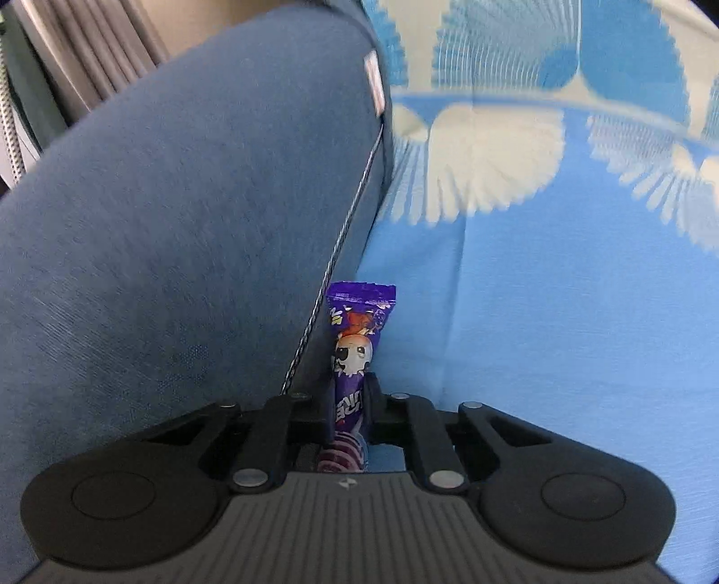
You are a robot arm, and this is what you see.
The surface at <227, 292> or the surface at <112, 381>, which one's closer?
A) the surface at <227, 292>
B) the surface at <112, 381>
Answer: B)
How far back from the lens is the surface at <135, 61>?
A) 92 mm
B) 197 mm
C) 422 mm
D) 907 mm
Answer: C)
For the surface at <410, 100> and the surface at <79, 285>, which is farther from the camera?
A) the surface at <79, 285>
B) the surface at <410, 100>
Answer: B)
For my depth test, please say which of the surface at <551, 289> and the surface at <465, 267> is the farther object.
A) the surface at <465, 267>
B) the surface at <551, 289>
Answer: A)
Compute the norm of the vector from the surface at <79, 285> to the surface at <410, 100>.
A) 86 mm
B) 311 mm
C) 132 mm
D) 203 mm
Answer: B)
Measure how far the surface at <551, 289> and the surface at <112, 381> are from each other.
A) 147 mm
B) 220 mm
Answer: B)
